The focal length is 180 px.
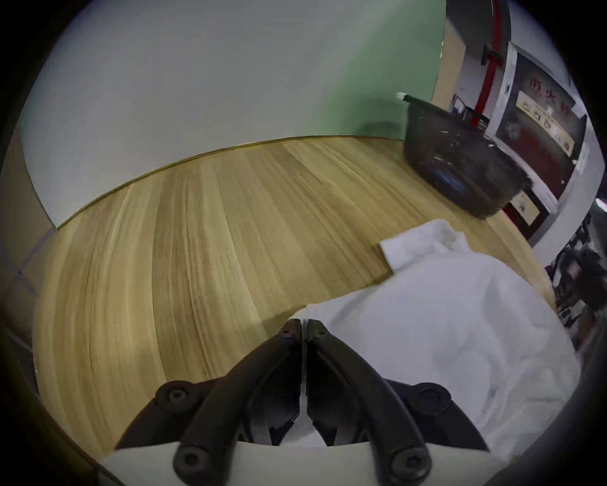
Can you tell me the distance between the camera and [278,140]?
34.9 cm

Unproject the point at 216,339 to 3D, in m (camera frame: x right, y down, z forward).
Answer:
(-0.069, 0.075, 0.118)

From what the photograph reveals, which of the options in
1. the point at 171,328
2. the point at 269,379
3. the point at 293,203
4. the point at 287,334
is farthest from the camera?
the point at 293,203

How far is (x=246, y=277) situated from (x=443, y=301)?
18.6cm

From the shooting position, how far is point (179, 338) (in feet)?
0.368

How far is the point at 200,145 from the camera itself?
0.869 feet

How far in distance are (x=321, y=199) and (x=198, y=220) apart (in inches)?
6.38

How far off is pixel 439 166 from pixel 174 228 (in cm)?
43.0

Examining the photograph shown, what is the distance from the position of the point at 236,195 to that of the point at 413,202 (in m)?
0.278

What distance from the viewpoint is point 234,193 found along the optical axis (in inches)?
9.17

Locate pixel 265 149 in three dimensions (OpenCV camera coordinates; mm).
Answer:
(-78, -194, 332)

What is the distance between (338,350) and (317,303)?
2.58 inches

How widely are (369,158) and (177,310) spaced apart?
41.4 centimetres

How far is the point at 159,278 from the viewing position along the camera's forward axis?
14.3 cm

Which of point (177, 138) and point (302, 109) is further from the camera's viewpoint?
point (302, 109)

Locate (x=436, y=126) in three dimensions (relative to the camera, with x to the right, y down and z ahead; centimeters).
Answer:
(22.1, -19.6, 20.4)

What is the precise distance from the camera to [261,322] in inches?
5.21

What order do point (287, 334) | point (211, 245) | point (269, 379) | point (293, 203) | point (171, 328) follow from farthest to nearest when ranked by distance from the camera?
1. point (293, 203)
2. point (211, 245)
3. point (171, 328)
4. point (287, 334)
5. point (269, 379)

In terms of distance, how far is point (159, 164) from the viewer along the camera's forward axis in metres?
0.241

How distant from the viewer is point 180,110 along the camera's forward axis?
0.648 ft

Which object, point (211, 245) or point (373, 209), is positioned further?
point (373, 209)

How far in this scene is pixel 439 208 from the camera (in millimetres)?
261

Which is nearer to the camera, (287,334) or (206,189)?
(287,334)
